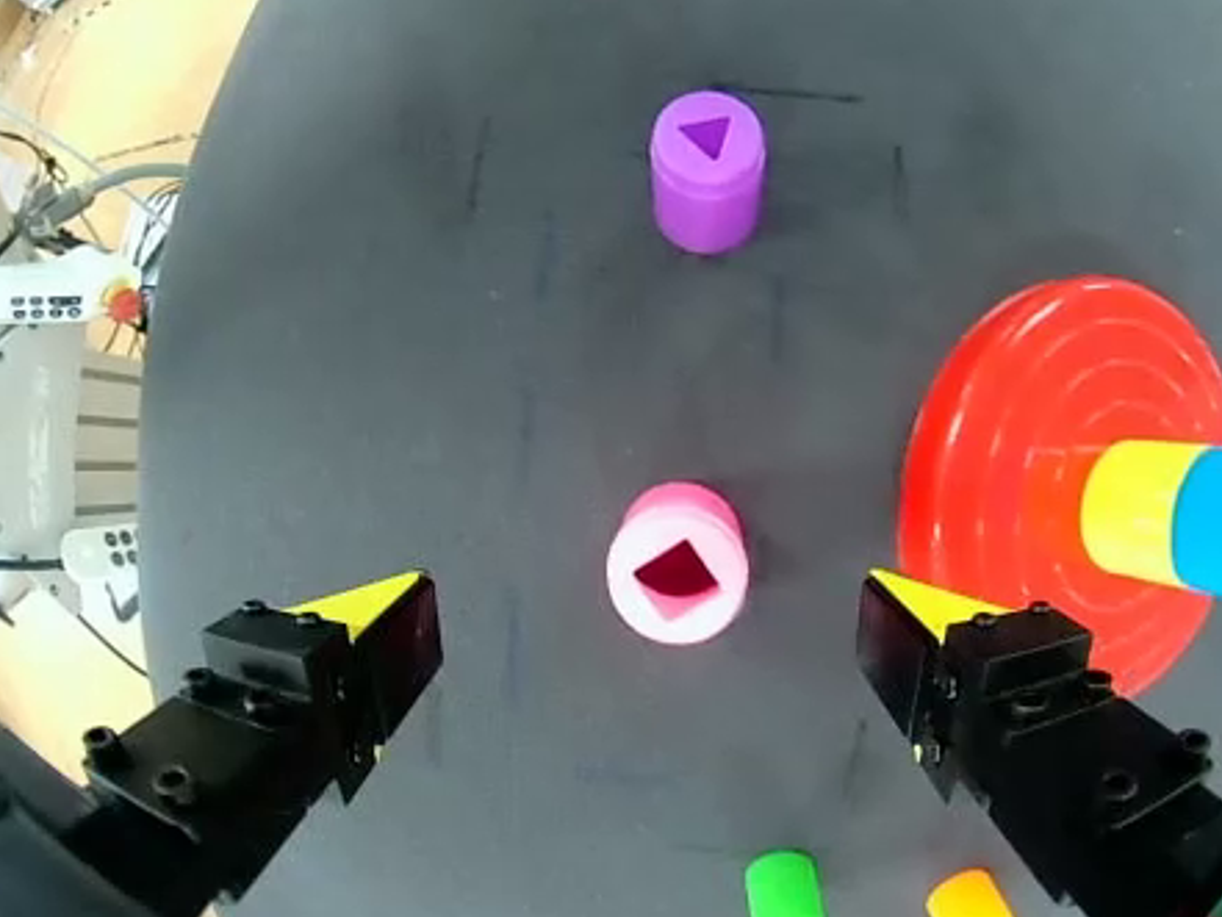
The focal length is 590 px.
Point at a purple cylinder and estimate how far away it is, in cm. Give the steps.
Pixel: (710, 170)
Edges: (652, 171), (766, 171)
Size in the image = 766 - 652 = 114 px
Real size ≈ 3.1 cm
Distance = focal length · real size / size in the image = 590 · 3.1 / 114 = 16.0 cm
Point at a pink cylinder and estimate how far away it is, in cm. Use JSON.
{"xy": [674, 563], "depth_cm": 13.7}
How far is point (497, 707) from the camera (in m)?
0.19
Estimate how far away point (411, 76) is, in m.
0.22
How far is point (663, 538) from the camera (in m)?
0.14
